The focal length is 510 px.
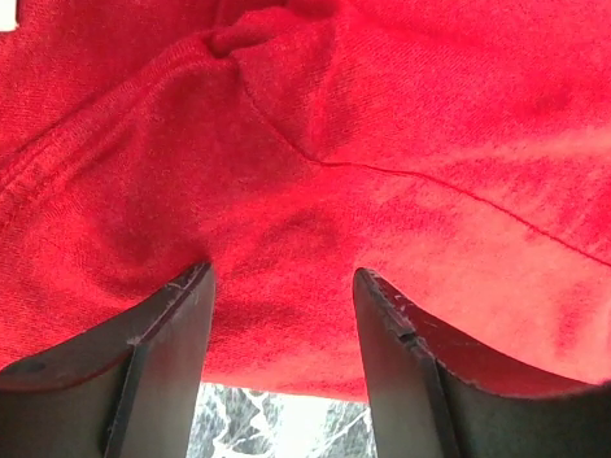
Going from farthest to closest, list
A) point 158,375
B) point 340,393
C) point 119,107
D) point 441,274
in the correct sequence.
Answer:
point 340,393 → point 441,274 → point 119,107 → point 158,375

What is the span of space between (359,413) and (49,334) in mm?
122

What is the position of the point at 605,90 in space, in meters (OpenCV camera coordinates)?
(0.078, -0.036, 0.133)

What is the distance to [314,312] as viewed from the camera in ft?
0.51

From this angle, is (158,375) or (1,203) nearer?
(158,375)

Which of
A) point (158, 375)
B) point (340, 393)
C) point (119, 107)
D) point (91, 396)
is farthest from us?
point (340, 393)

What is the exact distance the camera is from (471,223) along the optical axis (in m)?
0.15

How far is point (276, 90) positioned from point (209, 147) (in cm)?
2.2

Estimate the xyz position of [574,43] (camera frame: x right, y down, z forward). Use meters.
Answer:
(0.068, -0.047, 0.129)

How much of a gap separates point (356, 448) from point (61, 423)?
0.18 m

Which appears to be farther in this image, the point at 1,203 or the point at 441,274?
the point at 441,274

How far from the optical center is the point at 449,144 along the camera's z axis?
130mm

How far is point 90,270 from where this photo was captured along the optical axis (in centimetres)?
13.3

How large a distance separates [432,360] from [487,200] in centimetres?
7.6

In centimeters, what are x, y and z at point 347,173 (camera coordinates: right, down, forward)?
(1.1, -1.5, 13.2)

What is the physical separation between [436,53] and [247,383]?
0.11 m

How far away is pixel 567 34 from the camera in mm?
128

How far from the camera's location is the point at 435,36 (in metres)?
0.12

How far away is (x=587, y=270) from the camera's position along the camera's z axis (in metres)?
0.16

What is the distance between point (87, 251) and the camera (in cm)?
13.0

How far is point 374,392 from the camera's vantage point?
0.12m

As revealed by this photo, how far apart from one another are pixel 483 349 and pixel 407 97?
0.204 feet
